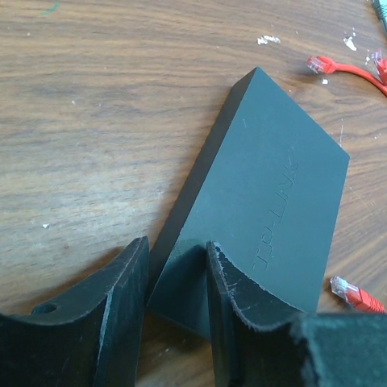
The distance separating the surface at <248, 272> and the switch at pixel <271, 194> is roughly 5 cm.
The camera is separated from the switch at pixel <271, 194> by 18 cm.
The surface at <254, 183> is at a depth of 18 cm.
The camera depth at the surface at <311, 289> is 18 cm.
The surface at <248, 272> lies at roughly 16 cm from the camera.
Along the camera's viewing axis, the surface at <229, 223> is 16 cm out.
Looking through the camera, the surface at <295, 223> is about 19 cm away.
